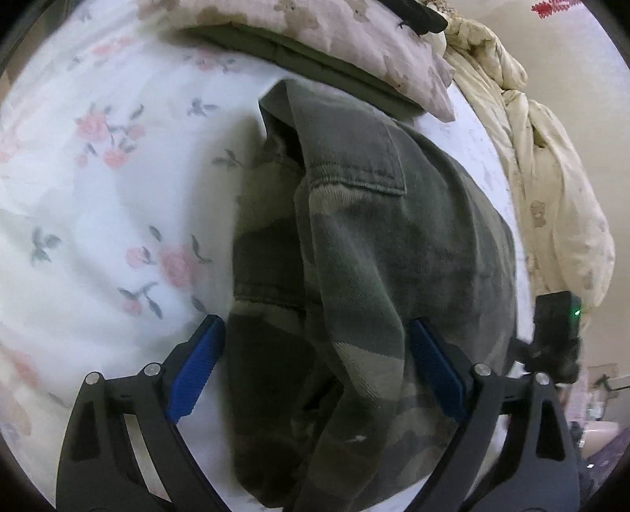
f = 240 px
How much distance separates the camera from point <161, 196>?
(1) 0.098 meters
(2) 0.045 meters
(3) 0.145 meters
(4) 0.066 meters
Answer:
1
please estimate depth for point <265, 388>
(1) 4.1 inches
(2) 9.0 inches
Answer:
1
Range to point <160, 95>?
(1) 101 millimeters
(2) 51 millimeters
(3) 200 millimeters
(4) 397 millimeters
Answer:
1
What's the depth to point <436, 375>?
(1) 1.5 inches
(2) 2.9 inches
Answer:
2
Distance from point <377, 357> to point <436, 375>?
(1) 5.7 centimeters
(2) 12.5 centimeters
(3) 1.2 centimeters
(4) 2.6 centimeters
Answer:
4
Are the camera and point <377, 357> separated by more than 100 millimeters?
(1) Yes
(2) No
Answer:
2
